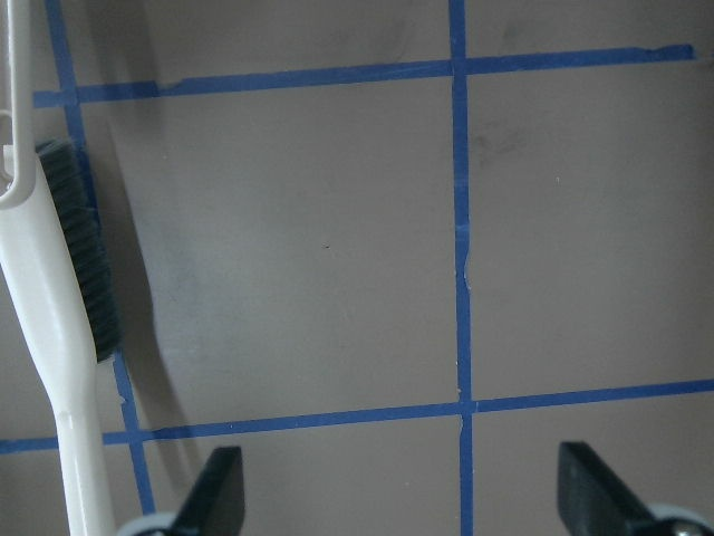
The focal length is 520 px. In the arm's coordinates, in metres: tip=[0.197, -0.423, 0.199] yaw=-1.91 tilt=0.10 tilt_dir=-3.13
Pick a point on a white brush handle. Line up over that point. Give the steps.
White brush handle: pixel (36, 261)
Where the gripper would land: (367, 298)
Offset right in the picture ≈ -0.190 m
Offset up in the picture ≈ 0.040 m
Picture right, in the arm's axes = (cos(yaw), sin(yaw)) = (cos(-1.91), sin(-1.91)) = (-0.333, -0.943)
Picture up, in the arm's axes = (-sin(yaw), cos(yaw)) = (0.943, -0.333)
Move = offset right × picture right + offset up × picture up = -0.190 × (-0.333, -0.943) + 0.040 × (0.943, -0.333) = (0.101, 0.166) m
New position = tip + move = (0.197, -0.423) + (0.101, 0.166) = (0.298, -0.257) m
Distance to move = √(0.101² + 0.166²) = 0.194 m
Lined up already (within 0.02 m)? 0.194 ≥ 0.02, so no
